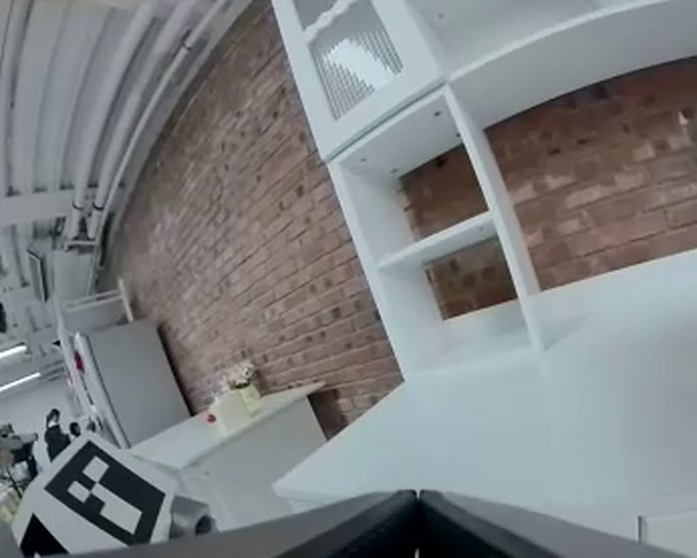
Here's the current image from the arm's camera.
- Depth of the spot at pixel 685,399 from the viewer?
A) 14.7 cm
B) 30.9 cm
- A
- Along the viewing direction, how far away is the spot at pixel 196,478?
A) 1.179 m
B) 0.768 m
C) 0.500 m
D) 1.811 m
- B
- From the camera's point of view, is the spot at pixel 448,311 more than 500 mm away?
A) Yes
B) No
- A
